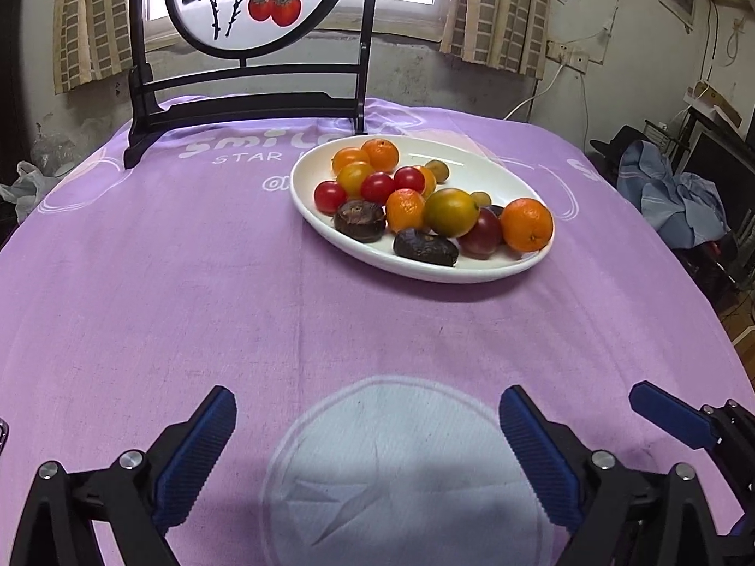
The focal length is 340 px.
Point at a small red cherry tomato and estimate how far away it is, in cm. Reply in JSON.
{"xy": [379, 186], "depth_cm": 27.5}
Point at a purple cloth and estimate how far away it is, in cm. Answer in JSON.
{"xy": [146, 287], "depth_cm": 22.5}
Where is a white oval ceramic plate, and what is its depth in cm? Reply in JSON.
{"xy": [473, 174], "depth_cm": 36.9}
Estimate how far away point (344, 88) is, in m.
0.943
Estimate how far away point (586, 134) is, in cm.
102.5
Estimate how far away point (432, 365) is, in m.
0.208
